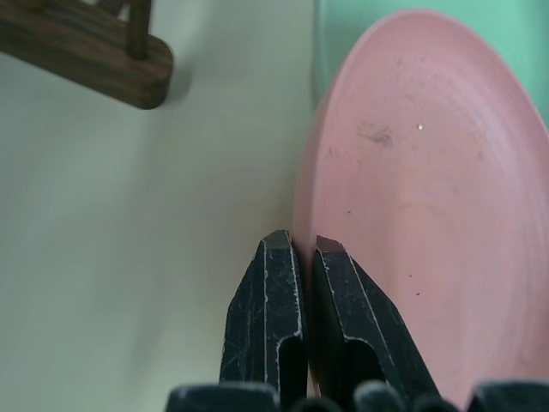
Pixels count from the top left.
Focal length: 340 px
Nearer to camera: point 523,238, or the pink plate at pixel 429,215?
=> The pink plate at pixel 429,215
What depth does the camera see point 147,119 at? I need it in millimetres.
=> 155 millimetres
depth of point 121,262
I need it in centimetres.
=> 13.4 centimetres
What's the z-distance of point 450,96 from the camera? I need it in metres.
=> 0.160 metres
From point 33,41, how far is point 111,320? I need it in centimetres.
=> 11.5 centimetres
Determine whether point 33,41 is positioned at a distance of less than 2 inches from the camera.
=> No
